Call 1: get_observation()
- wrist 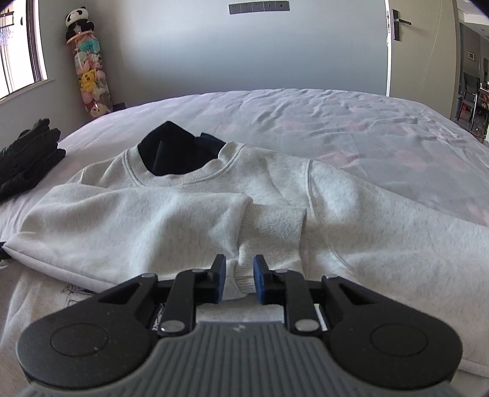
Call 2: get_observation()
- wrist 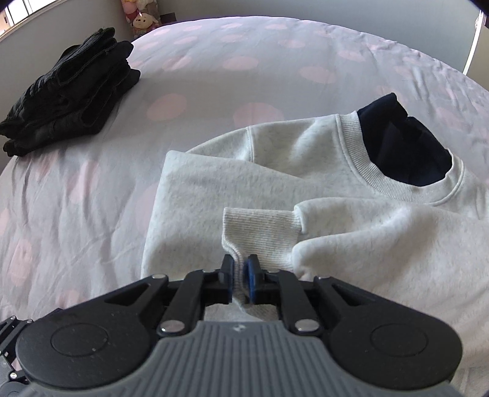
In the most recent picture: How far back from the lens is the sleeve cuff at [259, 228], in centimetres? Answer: Approximately 14.6 centimetres.
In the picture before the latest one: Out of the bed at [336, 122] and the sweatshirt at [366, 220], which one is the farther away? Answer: The bed, I'd say.
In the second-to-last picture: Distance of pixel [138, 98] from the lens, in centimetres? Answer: Maybe 175.8 centimetres.
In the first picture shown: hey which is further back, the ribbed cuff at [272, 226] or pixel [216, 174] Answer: Farther: pixel [216, 174]
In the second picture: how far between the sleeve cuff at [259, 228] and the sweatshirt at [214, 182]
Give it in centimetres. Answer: I'd say 7.5 centimetres.
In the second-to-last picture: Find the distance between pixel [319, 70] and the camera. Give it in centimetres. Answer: Depth: 141.6 centimetres.
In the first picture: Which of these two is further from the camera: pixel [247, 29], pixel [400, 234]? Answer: Looks like pixel [247, 29].
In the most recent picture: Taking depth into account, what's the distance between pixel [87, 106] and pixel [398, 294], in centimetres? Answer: Just about 44.7 centimetres.
